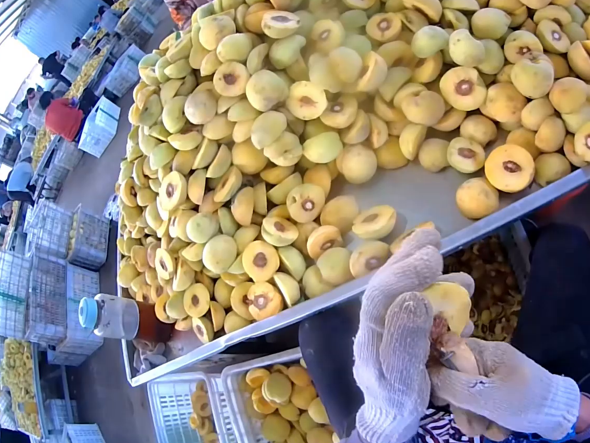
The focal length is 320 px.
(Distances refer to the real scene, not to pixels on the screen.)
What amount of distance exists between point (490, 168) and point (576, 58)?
0.815 feet

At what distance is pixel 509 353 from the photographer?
182mm

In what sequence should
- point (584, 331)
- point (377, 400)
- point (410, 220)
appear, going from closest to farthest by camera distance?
1. point (377, 400)
2. point (584, 331)
3. point (410, 220)

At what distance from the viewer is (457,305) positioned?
0.681 ft

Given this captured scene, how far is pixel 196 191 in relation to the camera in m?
0.595

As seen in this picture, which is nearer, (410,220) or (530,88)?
(530,88)

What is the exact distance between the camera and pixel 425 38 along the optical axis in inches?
16.37

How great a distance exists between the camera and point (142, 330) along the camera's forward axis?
74.9 centimetres

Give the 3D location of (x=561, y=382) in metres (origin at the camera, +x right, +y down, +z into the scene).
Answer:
(0.193, 0.123, 0.156)

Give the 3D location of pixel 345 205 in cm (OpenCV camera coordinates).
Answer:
(8.8, -2.8, 56.0)

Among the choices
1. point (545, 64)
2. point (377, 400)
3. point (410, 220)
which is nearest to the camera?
point (377, 400)

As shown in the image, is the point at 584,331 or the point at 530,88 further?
the point at 530,88

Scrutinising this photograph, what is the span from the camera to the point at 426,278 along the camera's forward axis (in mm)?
194

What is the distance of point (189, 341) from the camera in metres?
0.703

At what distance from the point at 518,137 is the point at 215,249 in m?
0.552

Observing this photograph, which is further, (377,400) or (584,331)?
(584,331)

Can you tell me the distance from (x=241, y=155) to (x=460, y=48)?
0.413m

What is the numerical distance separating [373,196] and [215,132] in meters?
0.316

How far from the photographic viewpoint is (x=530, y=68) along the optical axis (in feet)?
1.091

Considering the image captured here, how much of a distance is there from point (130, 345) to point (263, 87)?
2.398 feet

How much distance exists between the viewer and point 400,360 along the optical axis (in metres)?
0.181

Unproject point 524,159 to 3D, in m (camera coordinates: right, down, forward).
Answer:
(0.333, -0.099, 0.383)

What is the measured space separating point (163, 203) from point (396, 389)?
56.1 cm
